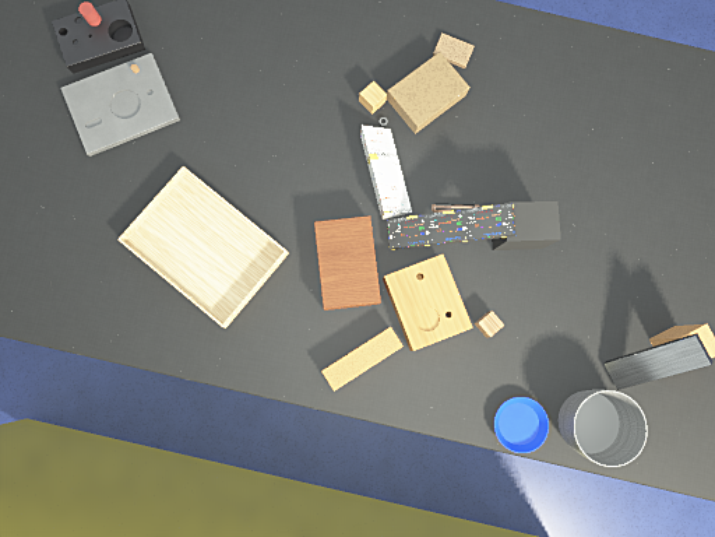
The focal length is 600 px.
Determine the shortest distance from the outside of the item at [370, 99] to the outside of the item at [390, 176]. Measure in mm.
31
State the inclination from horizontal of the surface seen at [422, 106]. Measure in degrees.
0
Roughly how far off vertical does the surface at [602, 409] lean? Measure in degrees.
90
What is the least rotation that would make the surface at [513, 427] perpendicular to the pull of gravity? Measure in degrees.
0
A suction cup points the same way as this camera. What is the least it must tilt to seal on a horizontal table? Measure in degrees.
8
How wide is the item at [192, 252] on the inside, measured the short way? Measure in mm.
144
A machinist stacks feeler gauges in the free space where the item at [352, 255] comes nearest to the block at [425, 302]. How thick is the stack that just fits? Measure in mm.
10
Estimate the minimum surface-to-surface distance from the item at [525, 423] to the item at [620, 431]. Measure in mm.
19
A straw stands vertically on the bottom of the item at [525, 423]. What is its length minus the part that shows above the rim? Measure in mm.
13
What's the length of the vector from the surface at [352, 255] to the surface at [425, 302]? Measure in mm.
131
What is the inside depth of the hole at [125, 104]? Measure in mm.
4
